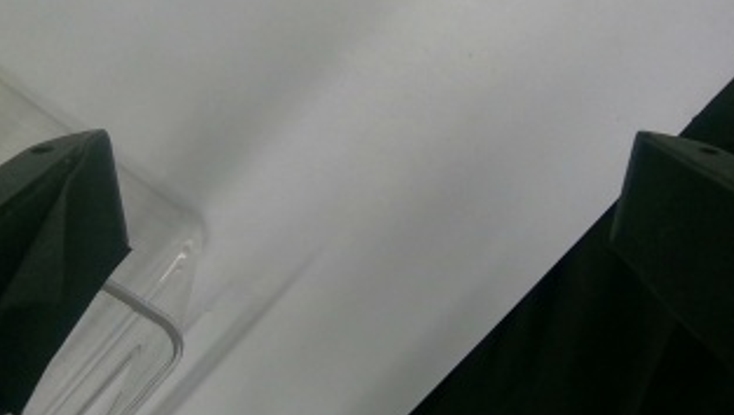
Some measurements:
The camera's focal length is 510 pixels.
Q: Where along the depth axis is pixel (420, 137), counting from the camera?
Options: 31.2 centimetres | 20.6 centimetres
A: 20.6 centimetres
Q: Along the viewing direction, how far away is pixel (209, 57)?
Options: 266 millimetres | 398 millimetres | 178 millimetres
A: 178 millimetres
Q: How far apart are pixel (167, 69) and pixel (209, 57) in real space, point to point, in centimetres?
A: 1.6 centimetres
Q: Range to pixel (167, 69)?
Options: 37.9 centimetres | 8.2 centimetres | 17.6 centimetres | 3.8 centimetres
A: 17.6 centimetres
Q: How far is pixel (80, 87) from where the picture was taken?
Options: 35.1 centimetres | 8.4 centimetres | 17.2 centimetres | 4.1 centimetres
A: 17.2 centimetres
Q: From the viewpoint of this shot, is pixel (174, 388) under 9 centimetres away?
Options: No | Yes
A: No
